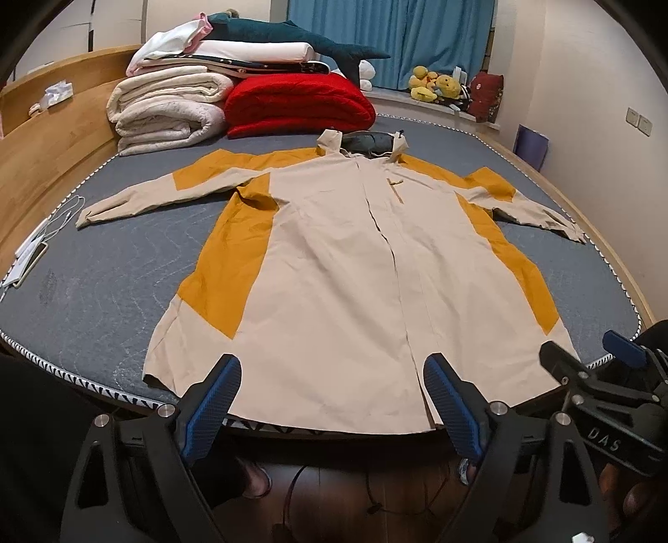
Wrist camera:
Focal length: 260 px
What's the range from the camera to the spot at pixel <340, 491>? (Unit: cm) About 44.1 cm from the camera.
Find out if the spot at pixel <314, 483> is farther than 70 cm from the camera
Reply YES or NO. NO
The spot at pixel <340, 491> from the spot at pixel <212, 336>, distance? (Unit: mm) I get 488 mm.
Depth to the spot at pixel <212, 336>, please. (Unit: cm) It's 26.5 cm away.
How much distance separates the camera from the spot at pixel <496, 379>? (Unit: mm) Looks like 248 mm.
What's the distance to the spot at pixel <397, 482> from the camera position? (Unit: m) It's about 0.457 m away.
